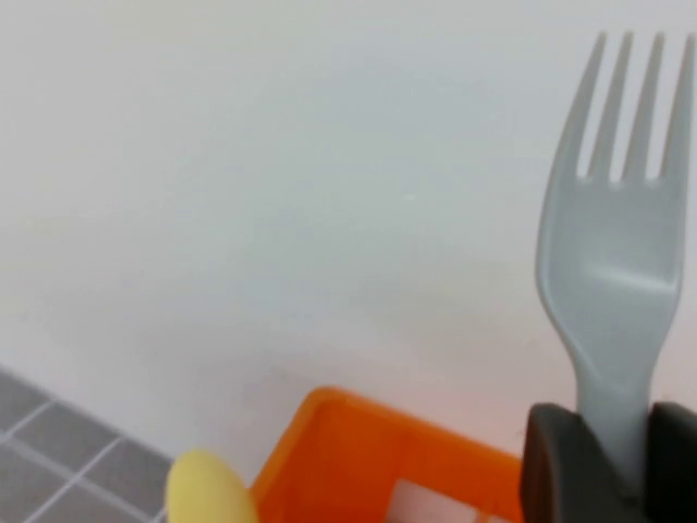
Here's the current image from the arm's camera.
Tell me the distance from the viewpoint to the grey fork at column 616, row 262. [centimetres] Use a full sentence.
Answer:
The distance from the camera to the grey fork at column 616, row 262 is 12.0 cm.
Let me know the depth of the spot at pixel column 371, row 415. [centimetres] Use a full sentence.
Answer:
The spot at pixel column 371, row 415 lies at roughly 25.8 cm from the camera.
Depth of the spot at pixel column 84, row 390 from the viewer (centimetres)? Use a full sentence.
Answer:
The spot at pixel column 84, row 390 has a depth from the camera of 36.8 cm.
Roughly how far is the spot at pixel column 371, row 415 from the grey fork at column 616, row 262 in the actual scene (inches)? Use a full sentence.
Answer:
The distance separating the spot at pixel column 371, row 415 and the grey fork at column 616, row 262 is roughly 6.1 in.
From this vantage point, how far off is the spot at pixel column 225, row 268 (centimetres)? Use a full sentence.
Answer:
Seen from the camera, the spot at pixel column 225, row 268 lies at a depth of 29.5 cm.
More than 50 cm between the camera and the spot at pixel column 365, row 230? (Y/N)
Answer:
N
